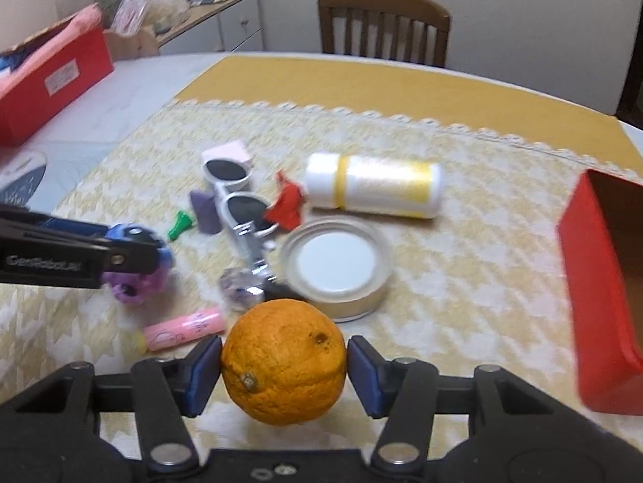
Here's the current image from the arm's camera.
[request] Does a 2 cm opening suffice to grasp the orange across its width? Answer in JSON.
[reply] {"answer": false}
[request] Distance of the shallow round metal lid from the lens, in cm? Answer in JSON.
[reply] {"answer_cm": 25.7}
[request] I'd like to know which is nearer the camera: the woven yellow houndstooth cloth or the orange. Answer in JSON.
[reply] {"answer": "orange"}
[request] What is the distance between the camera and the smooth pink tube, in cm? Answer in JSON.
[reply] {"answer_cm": 23.9}
